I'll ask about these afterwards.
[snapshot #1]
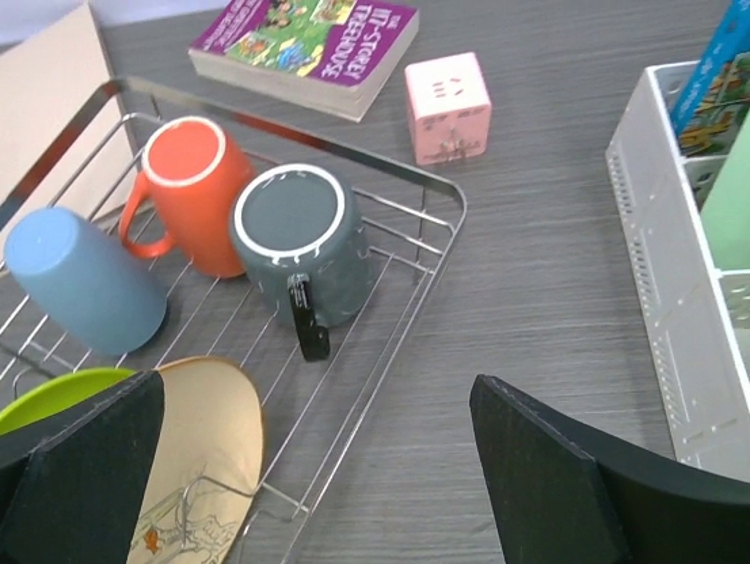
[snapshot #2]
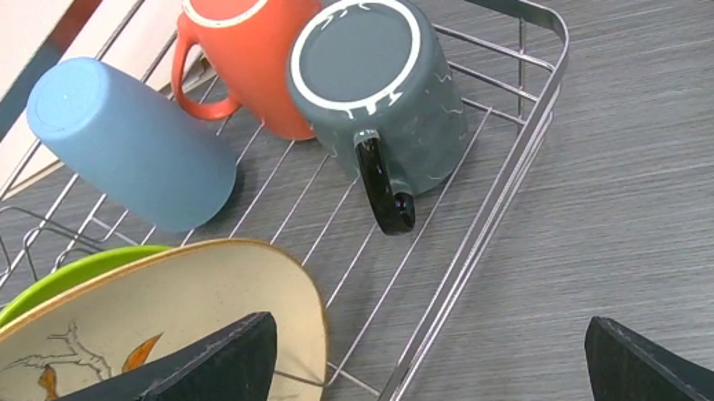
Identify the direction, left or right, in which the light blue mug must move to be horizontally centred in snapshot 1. right
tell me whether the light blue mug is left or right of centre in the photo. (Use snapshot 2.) left
